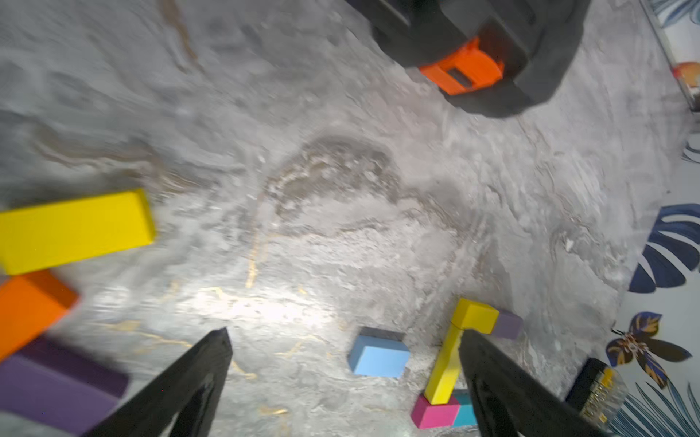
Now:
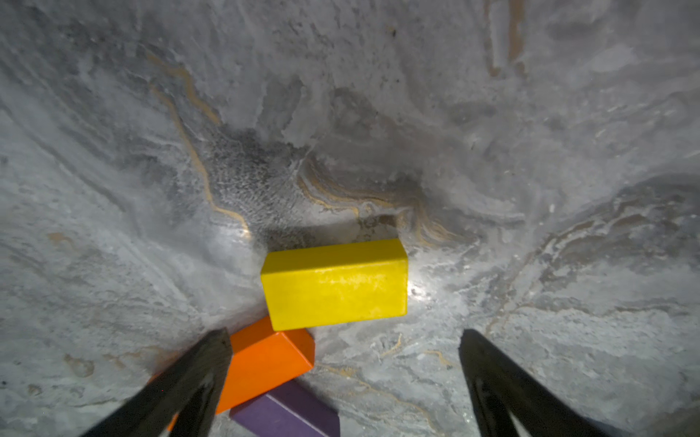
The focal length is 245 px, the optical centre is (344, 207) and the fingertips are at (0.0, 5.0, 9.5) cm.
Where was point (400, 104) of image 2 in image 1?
[113, 86]
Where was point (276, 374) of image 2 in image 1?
[21, 326]
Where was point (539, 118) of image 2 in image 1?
[226, 99]
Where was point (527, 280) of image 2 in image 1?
[267, 214]
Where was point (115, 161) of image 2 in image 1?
out of view
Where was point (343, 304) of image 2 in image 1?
[83, 239]
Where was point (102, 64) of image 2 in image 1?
out of view
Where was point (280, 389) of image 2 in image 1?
[37, 352]
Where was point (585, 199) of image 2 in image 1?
[282, 152]
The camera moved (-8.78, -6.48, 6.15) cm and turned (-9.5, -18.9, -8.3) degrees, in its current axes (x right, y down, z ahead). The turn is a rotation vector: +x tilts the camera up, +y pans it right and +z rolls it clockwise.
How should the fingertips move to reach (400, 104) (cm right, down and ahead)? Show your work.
Same point in image 1: (113, 86)
Lens distortion: small
Without the rotation = (113, 86) rotated by (9.5, 18.9, 8.3) degrees = (237, 39)
Shift in x = 237 - 400 = -163 px
Pixels from centre = 237 - 344 = -107 px
Depth = (focal length × move right - pixels from centre × move ahead) / shift = (245 × (-8.78) - (-107) × 6.15) / (-163) = (-2151.1 - (-658.05)) / (-163) = -1493.05 / (-163) = 9.2 cm
Right of the camera ≈ 2.1 cm
Down from the camera ≈ -3.6 cm
Offset = (right, down, depth) - fingertips = (2.1, -3.6, 9.2) - (0.0, 5.0, 9.5) = (2.1, -8.6, -0.3) cm
Between the fingers? no
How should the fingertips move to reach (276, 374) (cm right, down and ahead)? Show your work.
Same point in image 1: (21, 326)
Lens distortion: small
Without the rotation = (21, 326) rotated by (9.5, 18.9, 8.3) degrees = (180, 227)
Shift in y = 227 - 374 = -147 px
Pixels from centre = 227 - 207 = 20 px
Depth = (focal length × move down - pixels from centre × move ahead) / shift = (245 × (-6.48) - 20 × 6.15) / (-147) = (-1587.6 - 123) / (-147) = -1710.6 / (-147) = 11.6 cm
Right of the camera ≈ -3.2 cm
Down from the camera ≈ 7.4 cm
Offset = (right, down, depth) - fingertips = (-3.2, 7.4, 11.6) - (0.0, 5.0, 9.5) = (-3.2, 2.4, 2.1) cm
Between the fingers? no
